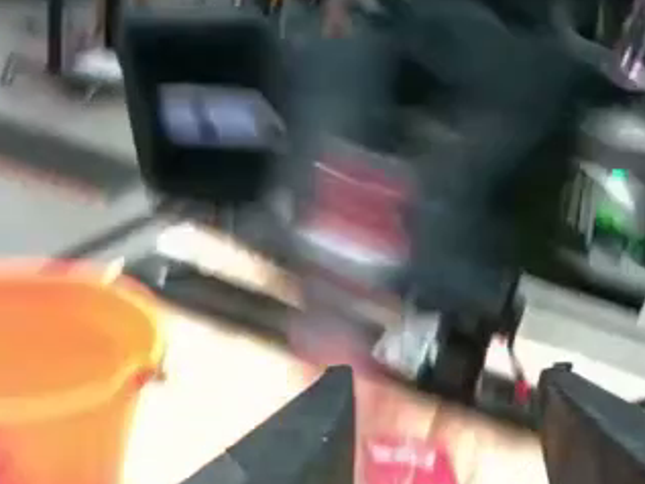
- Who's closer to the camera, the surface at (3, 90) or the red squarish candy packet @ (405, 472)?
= red squarish candy packet @ (405, 472)
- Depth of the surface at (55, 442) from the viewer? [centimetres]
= 39.3
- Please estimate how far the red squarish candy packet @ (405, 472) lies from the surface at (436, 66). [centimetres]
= 45.7
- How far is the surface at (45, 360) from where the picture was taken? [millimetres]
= 517
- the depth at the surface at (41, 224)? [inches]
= 103.5
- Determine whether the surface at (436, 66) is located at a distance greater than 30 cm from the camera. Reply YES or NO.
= NO
